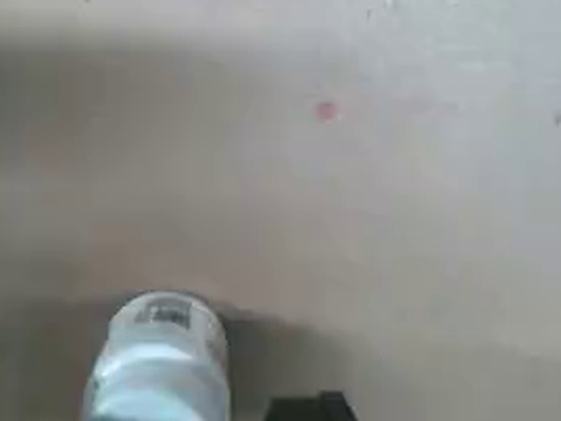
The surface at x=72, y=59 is 0.0 cm above the table.
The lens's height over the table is 20.4 cm.
